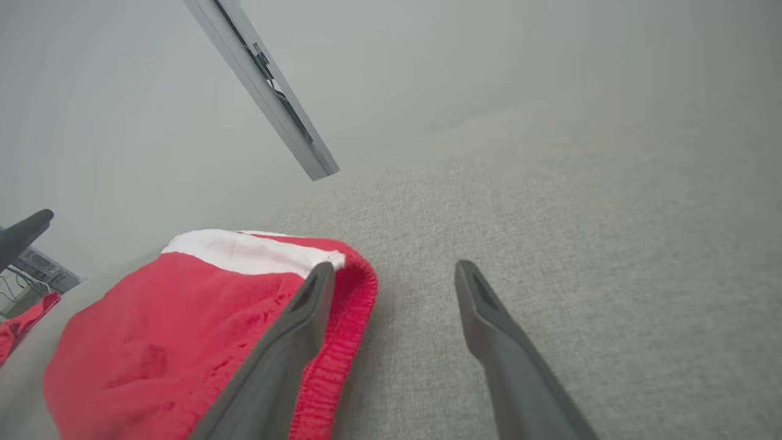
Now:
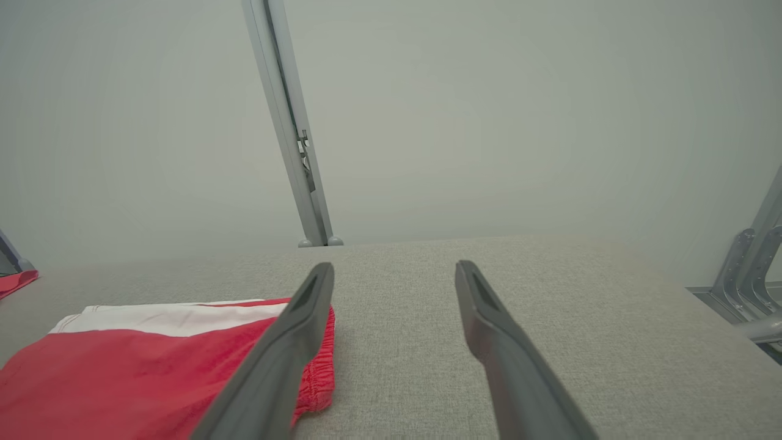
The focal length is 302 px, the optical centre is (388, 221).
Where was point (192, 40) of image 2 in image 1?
out of view
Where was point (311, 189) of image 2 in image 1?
[296, 118]
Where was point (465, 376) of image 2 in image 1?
hidden
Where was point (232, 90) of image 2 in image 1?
[154, 25]
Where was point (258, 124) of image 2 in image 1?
[202, 58]
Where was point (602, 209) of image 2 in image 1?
[687, 16]
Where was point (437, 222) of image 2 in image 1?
[457, 109]
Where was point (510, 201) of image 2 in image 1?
[549, 47]
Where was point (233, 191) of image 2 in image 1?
[216, 149]
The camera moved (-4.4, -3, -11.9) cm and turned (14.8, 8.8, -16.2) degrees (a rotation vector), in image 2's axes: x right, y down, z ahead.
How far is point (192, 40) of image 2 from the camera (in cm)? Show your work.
In image 1: out of view, so can't triangulate
Depth ≈ 56.8 cm
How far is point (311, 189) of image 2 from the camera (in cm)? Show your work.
In image 1: (296, 118)
Lens distortion: small
Corrected for the turn = (296, 118) rotated by (-14.8, -8.8, 16.2) degrees = (273, 168)
Shift in x = 273 − 311 = -38 px
Pixels from centre = 273 − 388 = -115 px
Depth = (focal length × move right − pixels from centre × move ahead) / shift = (302 × (-4.4) − (-115) × (-11.9)) / (-38) = (-1328.8 − 1368.5) / (-38) = -2697.3 / (-38) = 71.0 cm
